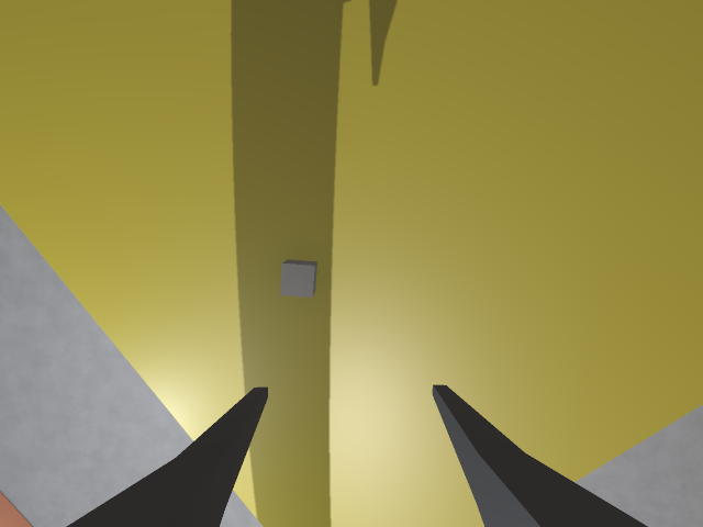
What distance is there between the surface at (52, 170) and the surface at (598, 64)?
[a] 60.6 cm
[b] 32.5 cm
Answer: [a] 60.6 cm
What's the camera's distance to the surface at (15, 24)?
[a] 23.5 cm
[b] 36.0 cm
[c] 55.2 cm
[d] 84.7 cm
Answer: [b] 36.0 cm
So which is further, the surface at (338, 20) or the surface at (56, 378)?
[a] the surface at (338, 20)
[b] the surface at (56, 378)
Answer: [b] the surface at (56, 378)
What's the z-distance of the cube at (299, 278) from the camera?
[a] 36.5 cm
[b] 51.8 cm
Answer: [a] 36.5 cm
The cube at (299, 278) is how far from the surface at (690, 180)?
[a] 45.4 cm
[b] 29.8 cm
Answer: [a] 45.4 cm
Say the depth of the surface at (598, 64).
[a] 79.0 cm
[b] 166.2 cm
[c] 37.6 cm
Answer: [c] 37.6 cm
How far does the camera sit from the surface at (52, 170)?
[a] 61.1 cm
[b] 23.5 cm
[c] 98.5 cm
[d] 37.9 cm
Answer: [d] 37.9 cm
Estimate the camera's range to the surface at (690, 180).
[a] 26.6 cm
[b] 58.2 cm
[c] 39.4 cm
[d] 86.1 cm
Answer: [c] 39.4 cm
